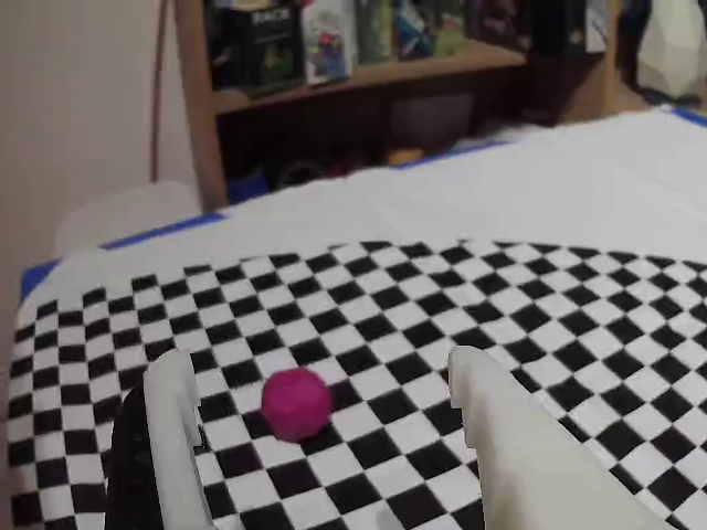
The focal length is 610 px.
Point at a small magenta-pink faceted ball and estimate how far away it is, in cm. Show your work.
Pixel: (295, 394)
Endpoints: (285, 371), (307, 436)
Apparent size = sqrt((307 - 285)^2 + (436 - 371)^2) = 69 px
Real size ≈ 3.1 cm
Depth = focal length * real size / apparent size = 610 * 3.1 / 69 = 27.4 cm
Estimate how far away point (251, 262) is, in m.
0.411
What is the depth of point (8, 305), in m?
1.071
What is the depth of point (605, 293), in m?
0.360
